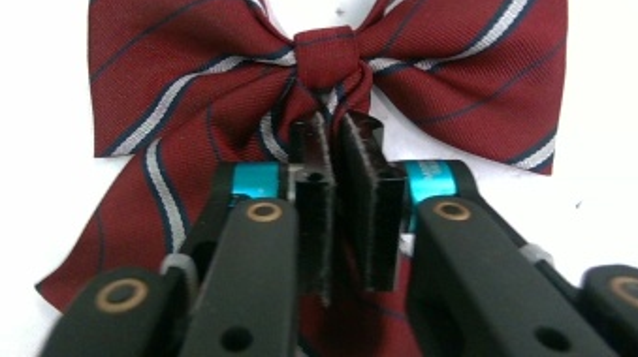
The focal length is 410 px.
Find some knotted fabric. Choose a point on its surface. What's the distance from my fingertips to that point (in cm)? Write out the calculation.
Where the fingertips would meet: pixel (322, 154), depth ≈ 11.2 cm
Knotted fabric: pixel (206, 81), depth ≈ 9.7 cm
Ahead = object depth - fingertip depth = 9.7 - 11.2 = -1.5 cm
Right of the fingertips ≈ -2.9 cm
Down from the fingertips ≈ -1.8 cm
Total distance = sqrt(ahead^2 + right^2 + down^2) = sqrt((-1.5)^2 + (-2.9)^2 + (-1.8)^2) = 3.7 cm
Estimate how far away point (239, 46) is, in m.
0.09
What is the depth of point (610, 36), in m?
0.12
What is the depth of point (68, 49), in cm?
12.1
